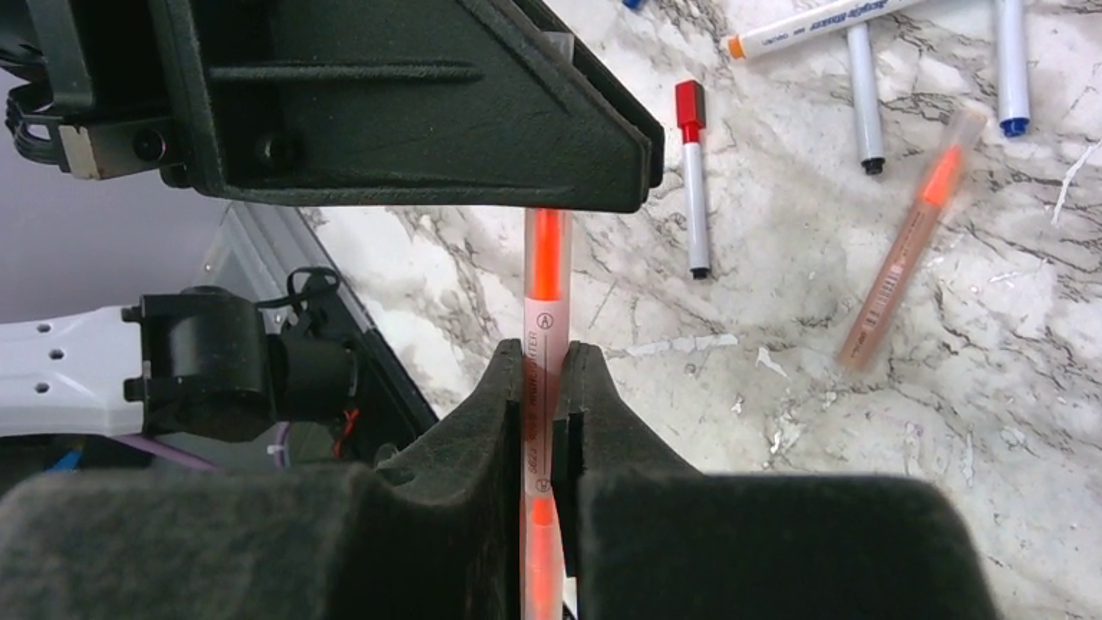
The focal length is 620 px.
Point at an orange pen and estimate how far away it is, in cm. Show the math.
Location: (967, 124)
Edge pixels: (849, 369), (972, 113)
Span in the image = √((972 − 849)² + (369 − 113)²) = 284 px
True span ≈ 11.5 cm
Depth = focal length × true span ÷ span in the image = 620 × 11.5 ÷ 284 = 25.1 cm
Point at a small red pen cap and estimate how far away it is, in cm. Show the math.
Location: (689, 92)
Edge pixels: (690, 81), (690, 141)
Span in the image = 141 − 81 = 60 px
True span ≈ 3.2 cm
Depth = focal length × true span ÷ span in the image = 620 × 3.2 ÷ 60 = 33.1 cm
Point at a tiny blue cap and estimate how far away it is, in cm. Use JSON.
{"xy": [1013, 125], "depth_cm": 24.0}
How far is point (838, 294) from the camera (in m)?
0.278
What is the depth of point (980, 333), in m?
0.244
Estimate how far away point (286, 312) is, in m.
0.533
